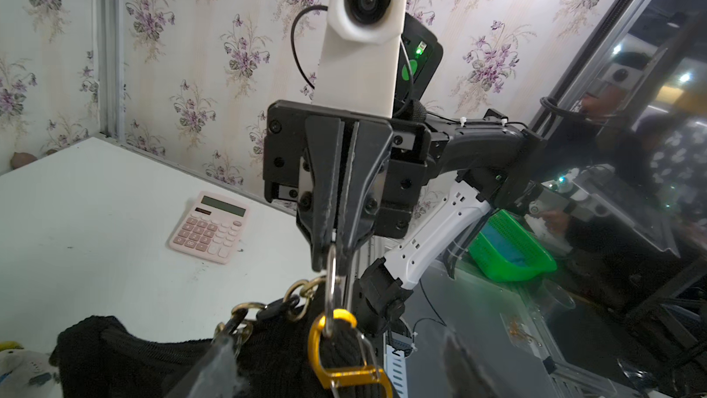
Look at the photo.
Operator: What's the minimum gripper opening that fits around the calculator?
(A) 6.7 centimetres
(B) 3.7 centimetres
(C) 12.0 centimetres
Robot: (C) 12.0 centimetres
